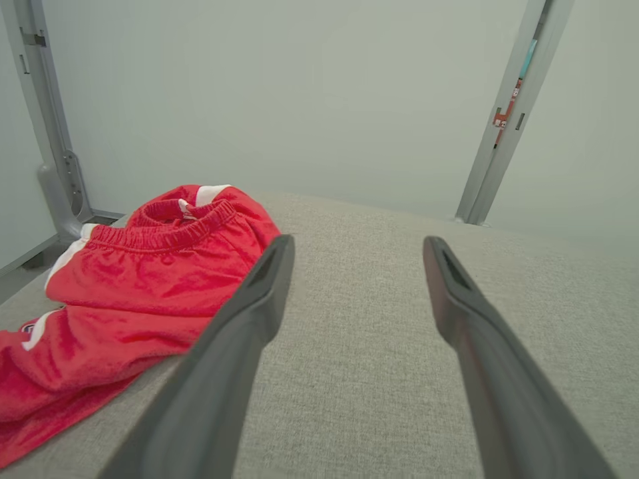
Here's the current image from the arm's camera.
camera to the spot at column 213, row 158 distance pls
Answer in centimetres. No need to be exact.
Roughly 79 cm from the viewpoint.
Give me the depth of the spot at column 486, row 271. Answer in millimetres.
Somewhere near 340 mm.
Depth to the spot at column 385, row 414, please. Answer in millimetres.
About 207 mm.
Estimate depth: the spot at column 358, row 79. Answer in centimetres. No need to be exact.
Somewhere near 65 cm.
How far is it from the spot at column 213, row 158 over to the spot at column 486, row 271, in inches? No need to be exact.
It comes to 26 in.
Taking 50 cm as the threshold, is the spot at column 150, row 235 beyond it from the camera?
no
